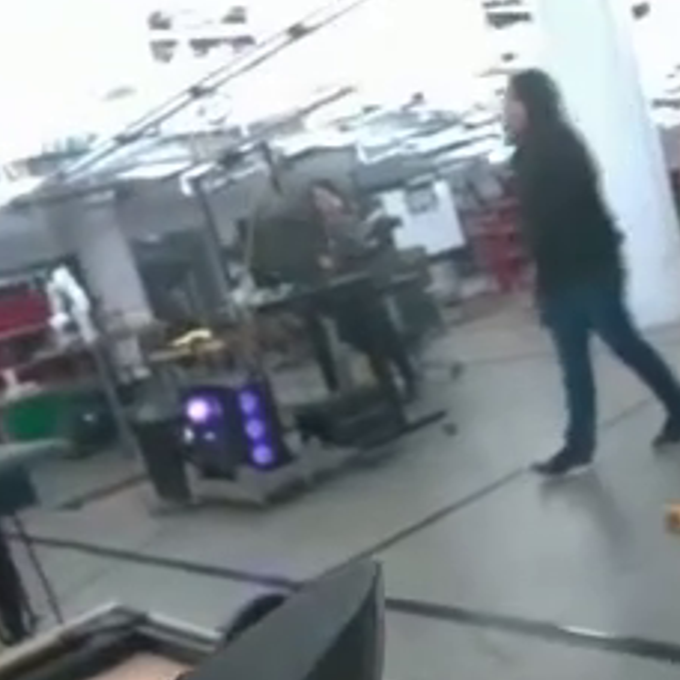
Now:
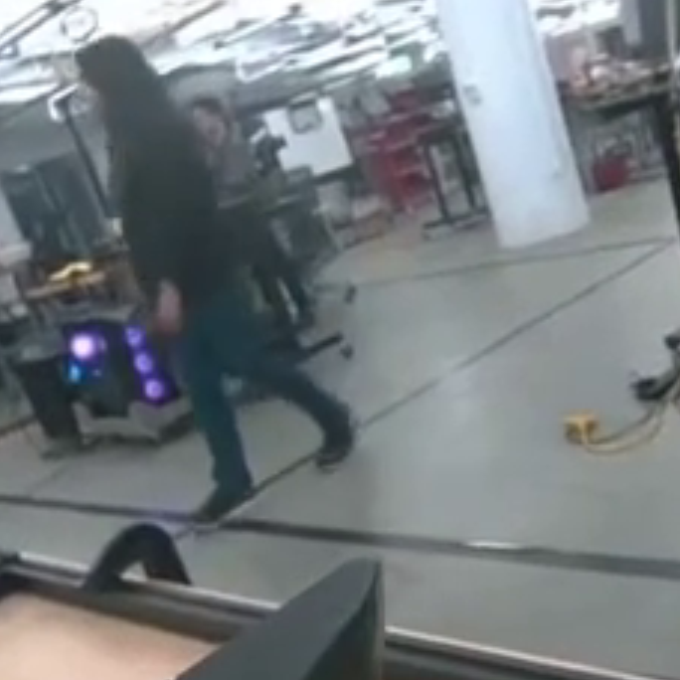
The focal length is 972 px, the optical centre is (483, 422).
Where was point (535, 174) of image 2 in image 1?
[644, 261]
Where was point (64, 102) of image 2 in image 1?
[197, 179]
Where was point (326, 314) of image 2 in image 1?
[432, 390]
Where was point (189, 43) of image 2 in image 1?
[316, 126]
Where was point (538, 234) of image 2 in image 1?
[645, 320]
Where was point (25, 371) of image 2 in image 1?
[141, 430]
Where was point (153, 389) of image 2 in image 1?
[262, 454]
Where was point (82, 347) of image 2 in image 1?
[197, 410]
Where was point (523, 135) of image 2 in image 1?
[634, 223]
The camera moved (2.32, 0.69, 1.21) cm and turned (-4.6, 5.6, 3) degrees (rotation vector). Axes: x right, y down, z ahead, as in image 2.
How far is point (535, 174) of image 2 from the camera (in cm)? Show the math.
Match in image 1: (644, 261)
Lens distortion: small
Without the rotation = (644, 261) rotated by (4.6, -5.6, -3) degrees = (539, 176)
Shift in x = 539 - 535 = 4 px, too small to triangulate
Estimated depth ≈ 563.8 cm
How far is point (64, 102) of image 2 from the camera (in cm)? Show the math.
Match in image 1: (197, 179)
Lens distortion: small
Without the rotation = (197, 179) rotated by (4.6, -5.6, -3) degrees = (67, 103)
Shift in x = 67 - 64 = 3 px, too small to triangulate
Estimated depth ≈ 517.6 cm
